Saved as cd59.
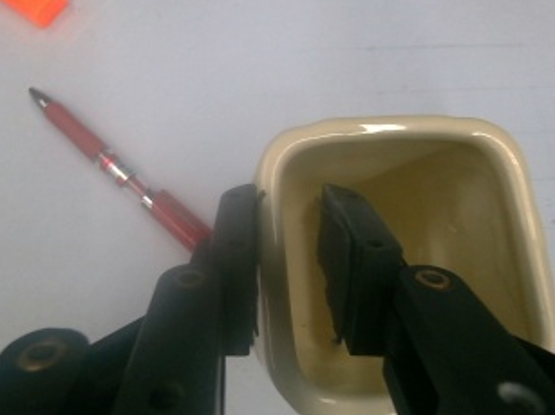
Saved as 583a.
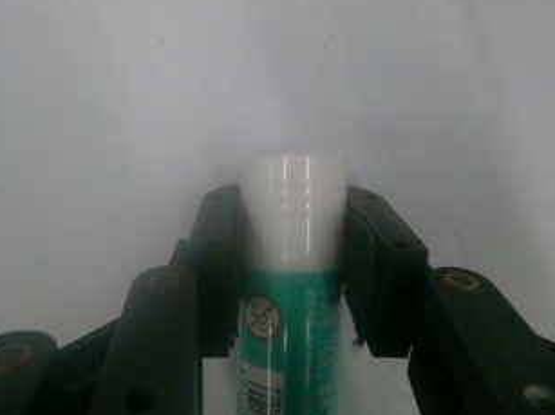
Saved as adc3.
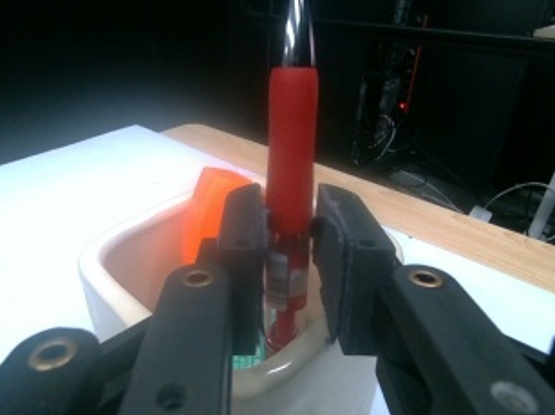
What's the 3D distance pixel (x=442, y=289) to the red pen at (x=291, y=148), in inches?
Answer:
1.7
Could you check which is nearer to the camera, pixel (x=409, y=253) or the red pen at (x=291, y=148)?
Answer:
red pen at (x=291, y=148)
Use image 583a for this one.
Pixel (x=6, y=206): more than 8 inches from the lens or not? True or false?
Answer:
False
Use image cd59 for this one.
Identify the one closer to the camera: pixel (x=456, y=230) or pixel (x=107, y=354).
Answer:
pixel (x=107, y=354)
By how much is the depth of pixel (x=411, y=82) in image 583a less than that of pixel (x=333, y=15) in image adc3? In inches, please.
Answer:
47.7
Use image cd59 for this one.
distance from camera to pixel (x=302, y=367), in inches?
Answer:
3.7
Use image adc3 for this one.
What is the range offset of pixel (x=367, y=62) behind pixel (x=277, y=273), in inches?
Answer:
64.0
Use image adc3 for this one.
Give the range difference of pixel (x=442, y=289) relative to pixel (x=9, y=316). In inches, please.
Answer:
-6.5
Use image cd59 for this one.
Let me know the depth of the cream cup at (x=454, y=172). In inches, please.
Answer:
5.2
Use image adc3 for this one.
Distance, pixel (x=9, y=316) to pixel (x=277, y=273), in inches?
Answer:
8.6
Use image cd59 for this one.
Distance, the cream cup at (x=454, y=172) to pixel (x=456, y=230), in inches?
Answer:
0.8
